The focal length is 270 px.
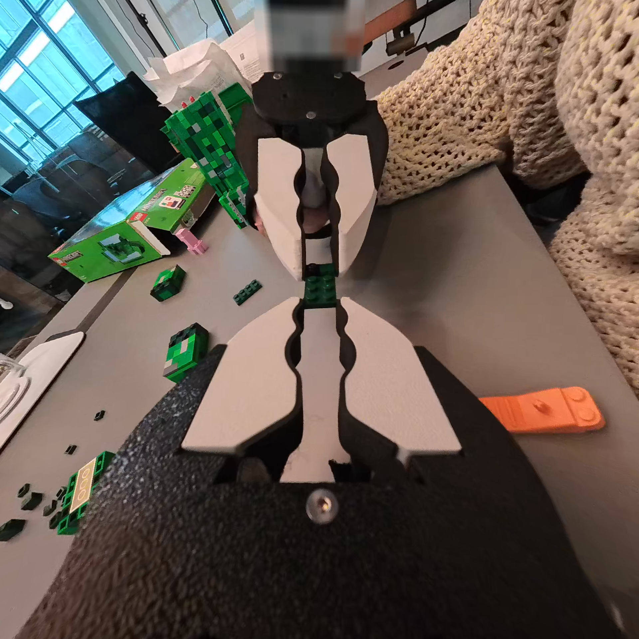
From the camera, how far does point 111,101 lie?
116.4 centimetres

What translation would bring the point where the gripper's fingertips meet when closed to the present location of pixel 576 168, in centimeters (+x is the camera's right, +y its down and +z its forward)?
(21.6, -11.8, 8.2)

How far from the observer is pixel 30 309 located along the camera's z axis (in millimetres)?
2848

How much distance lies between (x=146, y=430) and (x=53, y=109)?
20.023 feet

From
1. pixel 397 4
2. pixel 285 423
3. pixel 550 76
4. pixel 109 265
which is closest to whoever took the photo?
pixel 285 423

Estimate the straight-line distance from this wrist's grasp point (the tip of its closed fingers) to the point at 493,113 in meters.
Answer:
0.24

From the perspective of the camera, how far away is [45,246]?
8.109 ft

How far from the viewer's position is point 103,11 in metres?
2.92

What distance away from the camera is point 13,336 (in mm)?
2934

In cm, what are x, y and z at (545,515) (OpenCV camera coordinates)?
(4.4, 3.8, 5.2)

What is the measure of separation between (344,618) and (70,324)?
614mm

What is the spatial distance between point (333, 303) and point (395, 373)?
54 mm

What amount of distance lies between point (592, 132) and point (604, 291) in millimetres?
78

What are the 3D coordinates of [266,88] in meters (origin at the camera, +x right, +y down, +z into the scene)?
(-0.034, -0.148, 0.171)

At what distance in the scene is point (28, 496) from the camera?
22.5 cm

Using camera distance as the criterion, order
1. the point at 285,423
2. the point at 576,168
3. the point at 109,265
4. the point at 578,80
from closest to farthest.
the point at 285,423, the point at 578,80, the point at 576,168, the point at 109,265

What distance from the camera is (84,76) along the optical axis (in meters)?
3.53

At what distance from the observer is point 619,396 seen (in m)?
0.11

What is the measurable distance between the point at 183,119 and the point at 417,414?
400mm

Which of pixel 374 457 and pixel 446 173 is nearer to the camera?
pixel 374 457

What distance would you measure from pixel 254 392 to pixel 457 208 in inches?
9.29

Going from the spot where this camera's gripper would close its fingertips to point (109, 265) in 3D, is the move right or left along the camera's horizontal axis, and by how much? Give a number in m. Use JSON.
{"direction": "left", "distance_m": 0.403}

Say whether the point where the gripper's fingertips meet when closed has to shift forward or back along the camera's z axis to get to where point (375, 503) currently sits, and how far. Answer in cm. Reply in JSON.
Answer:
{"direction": "back", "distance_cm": 9.4}

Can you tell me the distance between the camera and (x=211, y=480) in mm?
57

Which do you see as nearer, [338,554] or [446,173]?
[338,554]

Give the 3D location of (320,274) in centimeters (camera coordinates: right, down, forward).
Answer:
(0.0, -2.4, 14.5)

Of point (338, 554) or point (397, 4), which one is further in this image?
point (397, 4)
